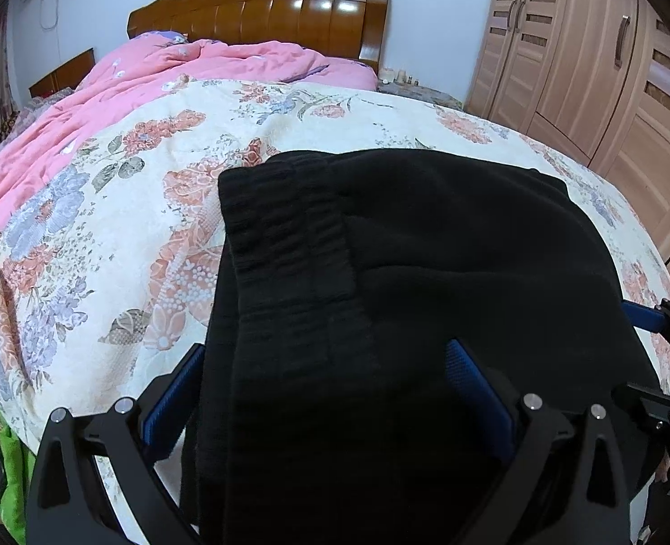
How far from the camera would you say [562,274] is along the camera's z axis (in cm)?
11.9

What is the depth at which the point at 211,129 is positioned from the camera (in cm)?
28.5

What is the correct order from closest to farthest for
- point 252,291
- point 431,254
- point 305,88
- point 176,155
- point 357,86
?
point 252,291, point 431,254, point 176,155, point 305,88, point 357,86

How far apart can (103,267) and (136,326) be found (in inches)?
2.33

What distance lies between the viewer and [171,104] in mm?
329

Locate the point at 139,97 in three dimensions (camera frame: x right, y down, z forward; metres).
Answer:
(-0.510, -0.461, 0.486)

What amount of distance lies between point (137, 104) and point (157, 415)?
2.421 ft

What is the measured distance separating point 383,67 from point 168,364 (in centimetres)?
180.4

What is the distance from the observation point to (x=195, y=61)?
30.22 inches

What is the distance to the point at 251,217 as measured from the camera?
0.313ft

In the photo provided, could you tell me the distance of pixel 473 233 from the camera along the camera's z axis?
120mm

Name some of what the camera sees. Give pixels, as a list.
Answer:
- headboard (261,22)
- wardrobe (599,62)

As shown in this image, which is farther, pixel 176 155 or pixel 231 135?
pixel 231 135

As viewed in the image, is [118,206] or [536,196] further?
[118,206]

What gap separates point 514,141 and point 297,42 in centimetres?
138.8

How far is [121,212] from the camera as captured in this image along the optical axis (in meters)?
0.181

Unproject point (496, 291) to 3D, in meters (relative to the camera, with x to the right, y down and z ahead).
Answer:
(0.071, 0.009, 0.108)

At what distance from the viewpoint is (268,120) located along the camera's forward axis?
11.38 inches
